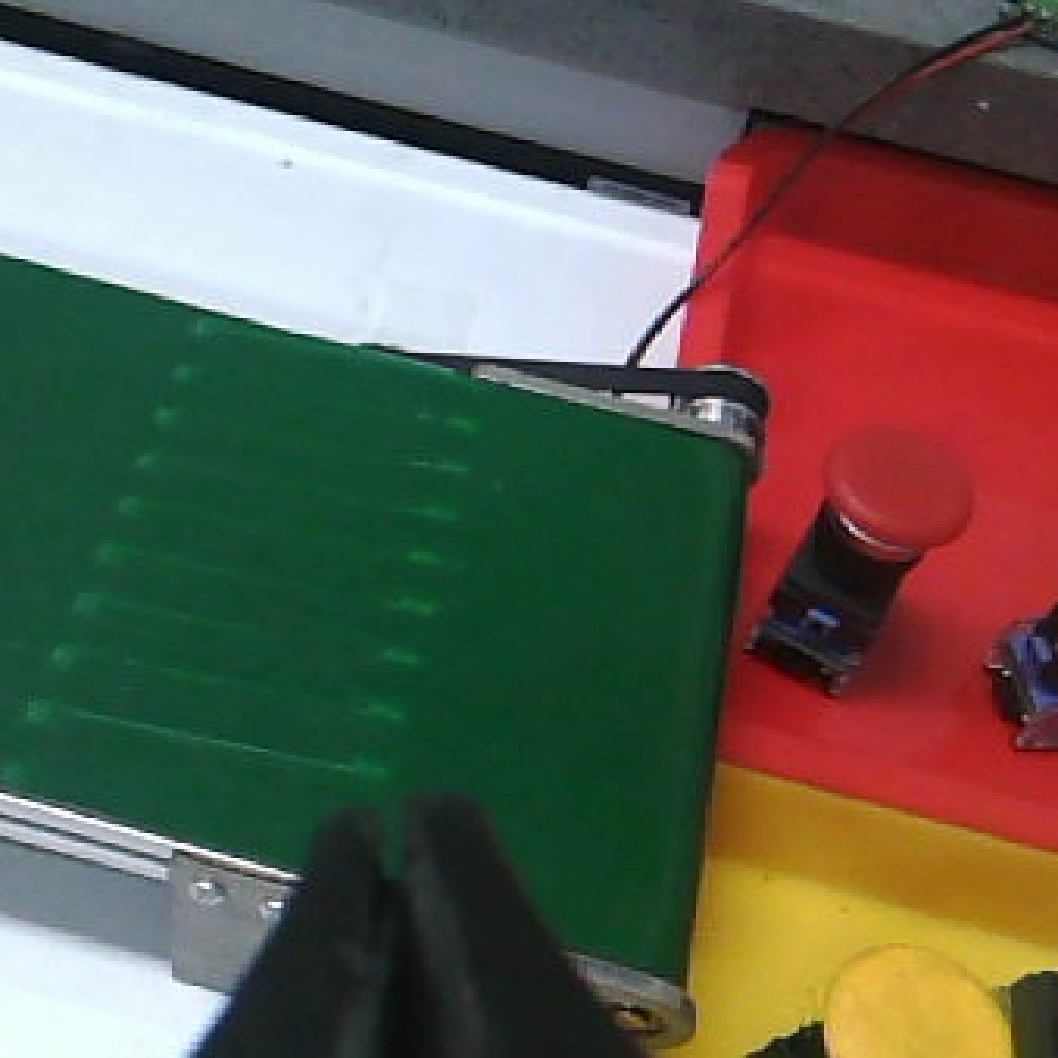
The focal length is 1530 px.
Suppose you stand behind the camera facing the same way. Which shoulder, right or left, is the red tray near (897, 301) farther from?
left
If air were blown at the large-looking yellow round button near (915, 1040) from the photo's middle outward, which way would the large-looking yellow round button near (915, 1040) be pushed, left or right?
right
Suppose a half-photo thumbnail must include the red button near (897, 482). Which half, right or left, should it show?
right
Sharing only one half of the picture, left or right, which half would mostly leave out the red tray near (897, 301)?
left
